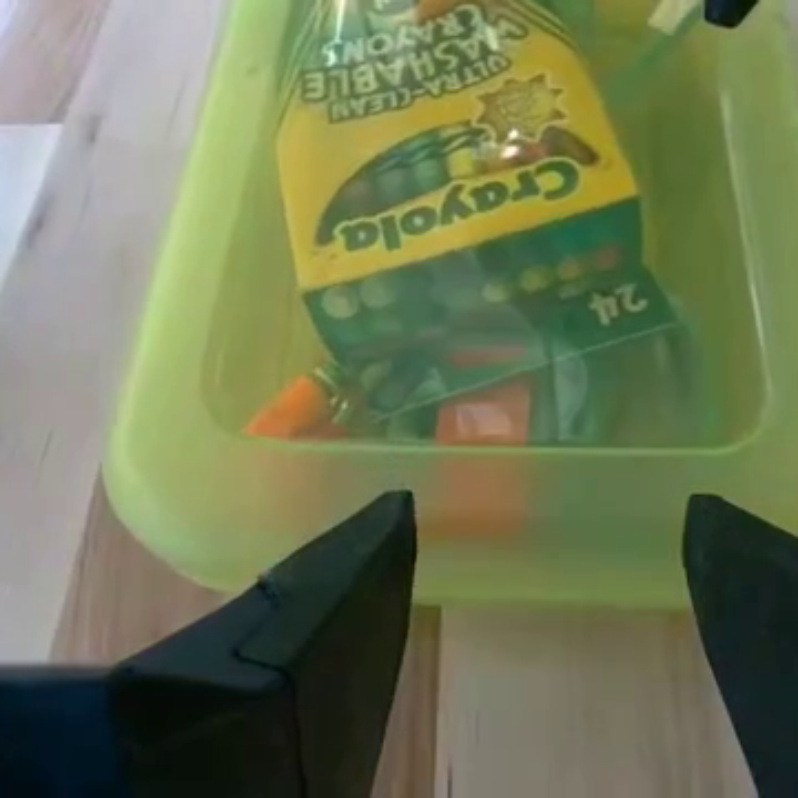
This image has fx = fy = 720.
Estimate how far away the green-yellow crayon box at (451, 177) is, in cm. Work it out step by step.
Actual span ≈ 7.2 cm
Edge pixels: (287, 224), (613, 131)
Span in pixels = sqrt((613 - 287)^2 + (224 - 131)^2) = 339 px
Depth = focal length * actual span / span in pixels = 720 * 7.2 / 339 = 15.3 cm
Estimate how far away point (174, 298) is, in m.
0.158
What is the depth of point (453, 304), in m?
0.149
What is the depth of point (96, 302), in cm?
19.7
